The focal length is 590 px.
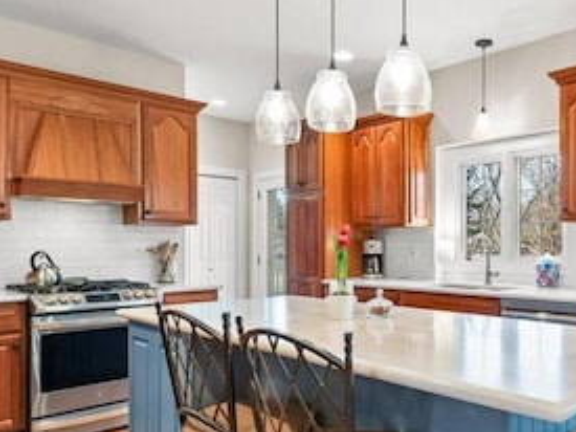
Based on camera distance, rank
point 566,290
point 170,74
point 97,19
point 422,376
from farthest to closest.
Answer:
1. point 170,74
2. point 97,19
3. point 566,290
4. point 422,376

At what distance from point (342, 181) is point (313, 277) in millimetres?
904

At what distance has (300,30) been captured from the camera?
439cm

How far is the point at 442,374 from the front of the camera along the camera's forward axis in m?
1.38

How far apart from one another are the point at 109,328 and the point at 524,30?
11.3 ft

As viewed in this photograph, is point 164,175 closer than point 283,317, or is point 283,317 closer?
point 283,317

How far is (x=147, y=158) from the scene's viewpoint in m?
4.78

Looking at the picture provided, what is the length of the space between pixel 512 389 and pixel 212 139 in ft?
20.8

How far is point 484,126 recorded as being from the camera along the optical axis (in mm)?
4013

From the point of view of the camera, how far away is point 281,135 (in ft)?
9.24

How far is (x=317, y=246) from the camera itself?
531cm

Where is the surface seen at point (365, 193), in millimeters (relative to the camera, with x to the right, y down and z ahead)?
(713, -188, 5224)

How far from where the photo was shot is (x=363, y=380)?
2.00 m

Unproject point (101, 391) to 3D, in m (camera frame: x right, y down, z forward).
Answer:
(-1.14, 1.12, 4.02)

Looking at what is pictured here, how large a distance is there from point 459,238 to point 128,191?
2596 mm

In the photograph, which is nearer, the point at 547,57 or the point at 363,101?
the point at 547,57

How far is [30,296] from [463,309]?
2712 millimetres

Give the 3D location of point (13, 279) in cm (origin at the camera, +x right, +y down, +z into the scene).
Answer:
(-182, 46, 450)

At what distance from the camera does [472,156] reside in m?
4.73

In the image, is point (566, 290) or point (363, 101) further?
point (363, 101)

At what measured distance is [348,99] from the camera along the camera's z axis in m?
2.53

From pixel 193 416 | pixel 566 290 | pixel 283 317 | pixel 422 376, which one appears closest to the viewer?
pixel 422 376

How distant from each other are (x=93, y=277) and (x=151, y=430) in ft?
7.75
